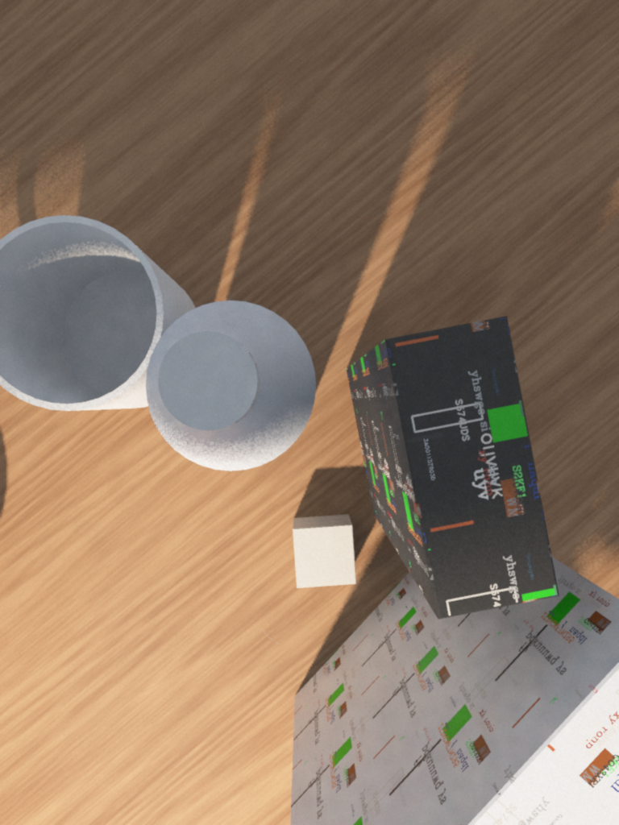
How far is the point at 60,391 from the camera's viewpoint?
0.333 m

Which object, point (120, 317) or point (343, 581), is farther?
point (120, 317)

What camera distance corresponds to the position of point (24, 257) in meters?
0.306

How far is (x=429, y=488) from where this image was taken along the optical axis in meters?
0.203

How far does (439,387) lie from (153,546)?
25.3 cm

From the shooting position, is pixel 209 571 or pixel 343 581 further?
pixel 209 571

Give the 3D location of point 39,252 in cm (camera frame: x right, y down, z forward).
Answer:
(-13.1, -7.8, 31.2)

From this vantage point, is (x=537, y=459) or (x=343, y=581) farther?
(x=537, y=459)

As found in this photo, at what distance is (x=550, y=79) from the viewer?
1.287 feet

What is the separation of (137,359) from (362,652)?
21.6 centimetres

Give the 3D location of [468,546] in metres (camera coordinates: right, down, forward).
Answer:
(0.051, 0.043, 0.204)

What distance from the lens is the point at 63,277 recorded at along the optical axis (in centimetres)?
35.5

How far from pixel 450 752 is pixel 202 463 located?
0.447 feet

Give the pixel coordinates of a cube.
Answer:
(324,551)

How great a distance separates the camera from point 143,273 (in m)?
0.388

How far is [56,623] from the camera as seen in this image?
0.396 metres

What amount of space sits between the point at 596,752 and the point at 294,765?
178 millimetres

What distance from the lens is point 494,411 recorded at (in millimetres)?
203
